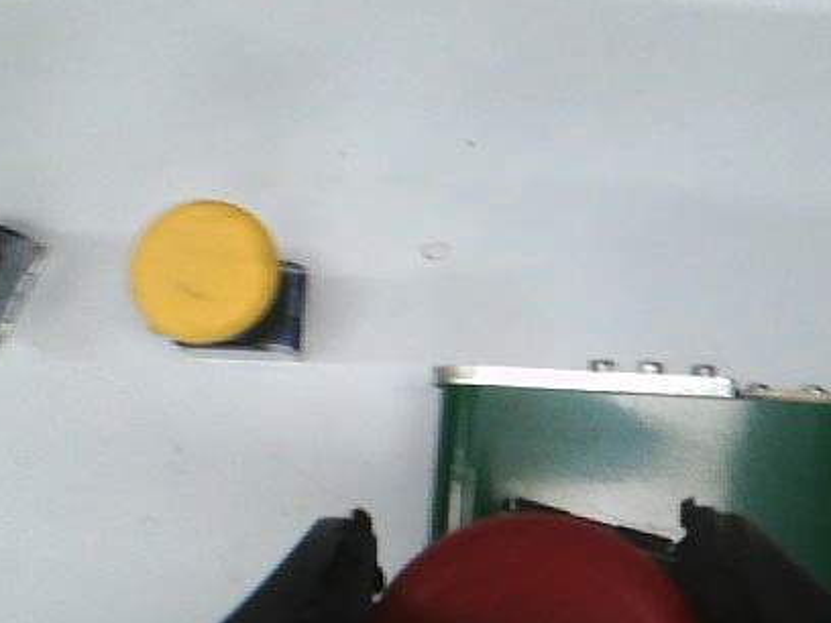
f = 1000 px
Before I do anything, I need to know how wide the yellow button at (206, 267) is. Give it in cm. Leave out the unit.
3.7
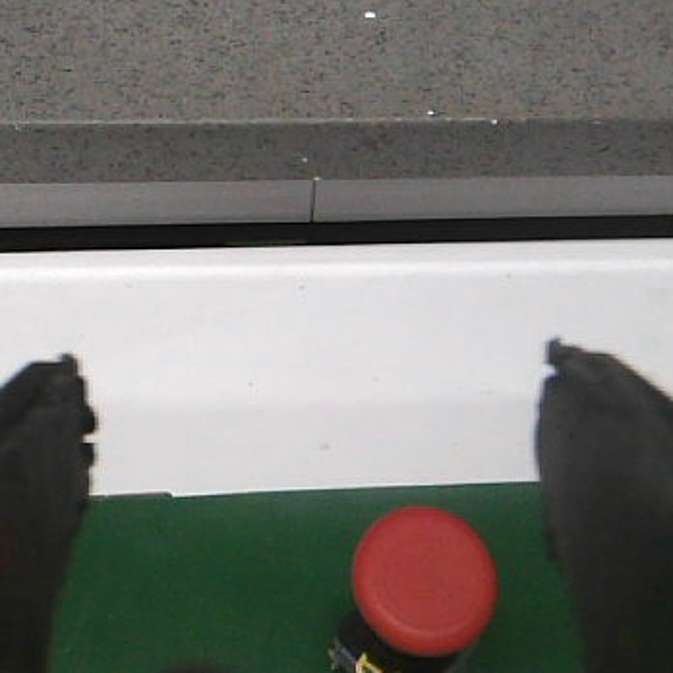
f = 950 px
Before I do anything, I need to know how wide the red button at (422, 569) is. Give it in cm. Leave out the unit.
4.1
